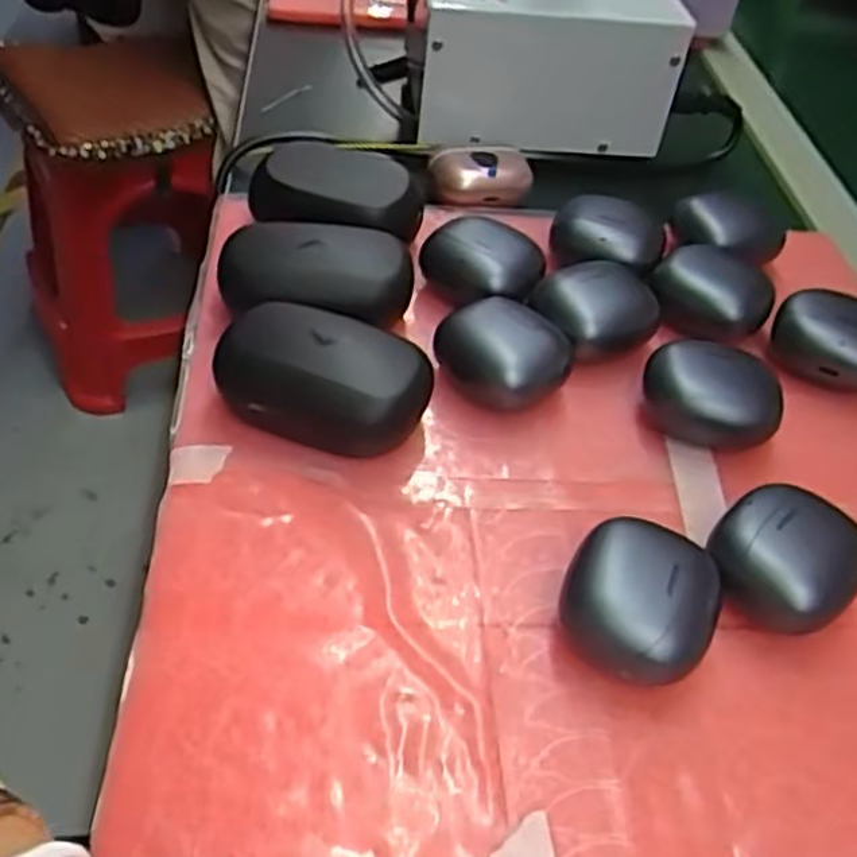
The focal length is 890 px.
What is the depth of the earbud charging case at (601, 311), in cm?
41.4
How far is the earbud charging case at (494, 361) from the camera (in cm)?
38.6
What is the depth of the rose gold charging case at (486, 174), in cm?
51.2
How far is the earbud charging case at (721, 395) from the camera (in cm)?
37.9
